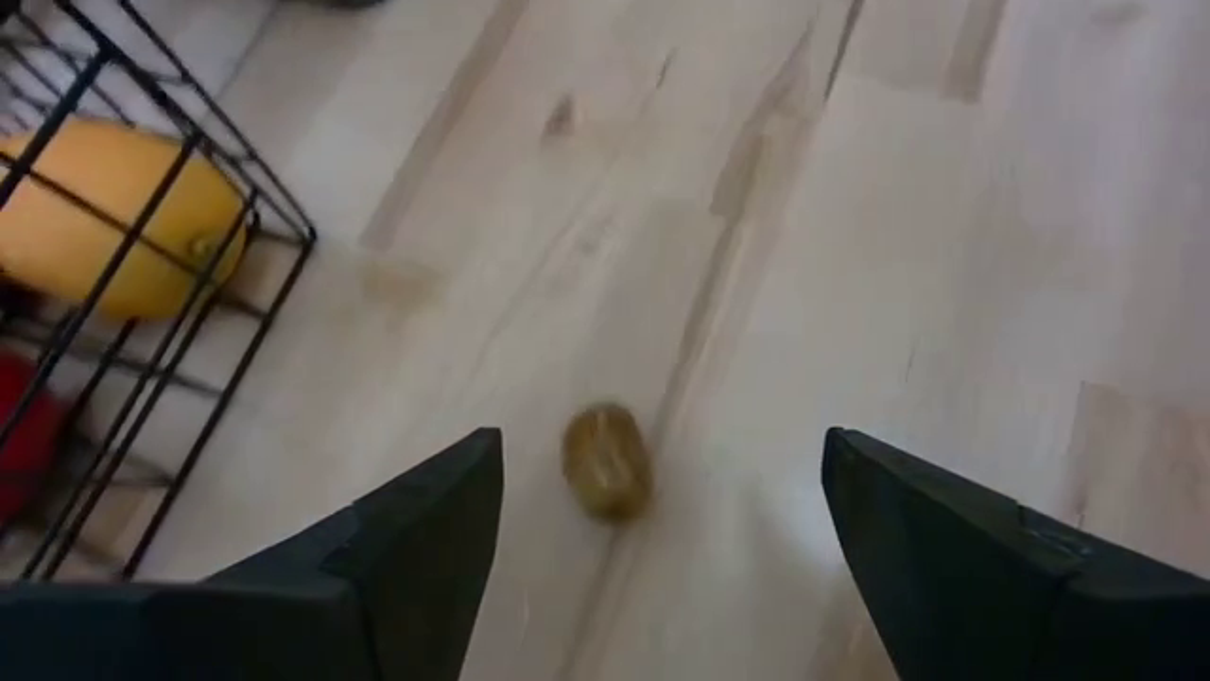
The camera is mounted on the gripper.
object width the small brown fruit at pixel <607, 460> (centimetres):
2.2
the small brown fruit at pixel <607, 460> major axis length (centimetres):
3.0
